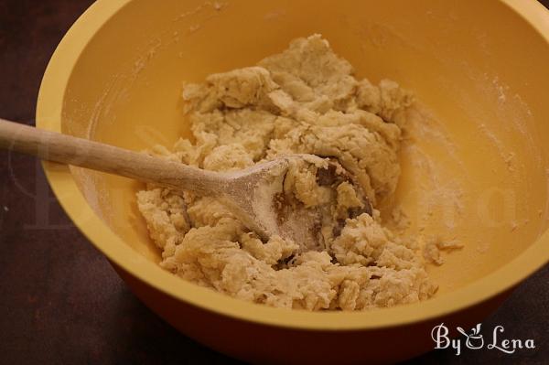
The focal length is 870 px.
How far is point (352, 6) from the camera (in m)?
0.570
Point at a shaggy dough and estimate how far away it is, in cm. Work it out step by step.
Pixel: (269, 131)
Endpoints: (261, 62), (324, 306)
Span in the image = √((324 - 261)² + (306 - 62)²) = 252 px
Actual span ≈ 15.5 cm
Distance = focal length · actual span / span in the image = 870 · 15.5 / 252 = 53.5 cm
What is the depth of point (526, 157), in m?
0.510
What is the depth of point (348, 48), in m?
0.590
